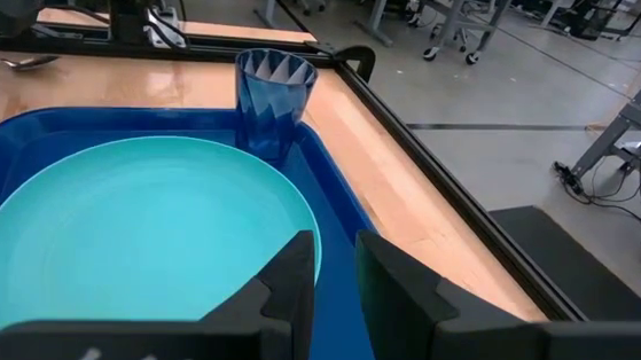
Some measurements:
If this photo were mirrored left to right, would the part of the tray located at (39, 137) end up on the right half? Yes.
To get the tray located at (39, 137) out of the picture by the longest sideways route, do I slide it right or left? Right.
